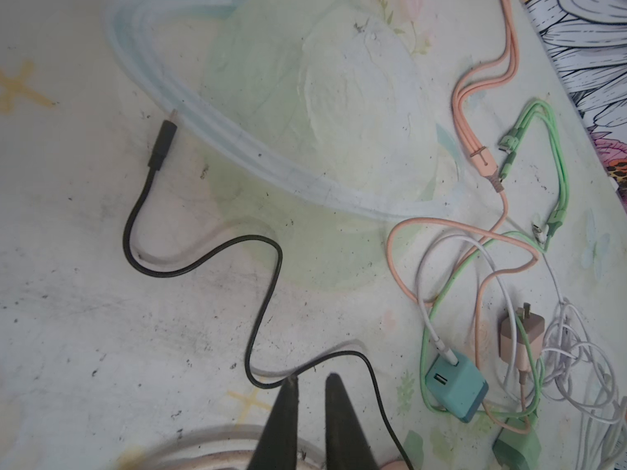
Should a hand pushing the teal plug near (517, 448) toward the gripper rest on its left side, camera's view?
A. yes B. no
B. no

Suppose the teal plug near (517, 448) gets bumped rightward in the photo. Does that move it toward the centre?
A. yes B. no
B. no

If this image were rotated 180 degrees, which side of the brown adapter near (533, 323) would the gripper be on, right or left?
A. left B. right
B. right

